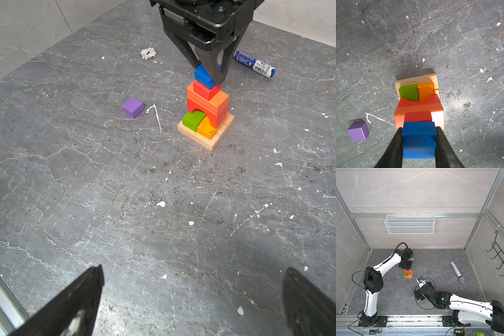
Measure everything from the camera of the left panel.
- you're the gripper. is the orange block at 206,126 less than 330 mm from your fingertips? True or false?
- True.
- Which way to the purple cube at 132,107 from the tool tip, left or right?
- Left.
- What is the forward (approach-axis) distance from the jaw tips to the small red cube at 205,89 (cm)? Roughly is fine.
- 22 cm.
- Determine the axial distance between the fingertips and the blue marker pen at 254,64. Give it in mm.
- 387 mm.
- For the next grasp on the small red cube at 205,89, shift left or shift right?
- Right.
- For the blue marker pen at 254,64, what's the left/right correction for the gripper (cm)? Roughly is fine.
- 14 cm right.
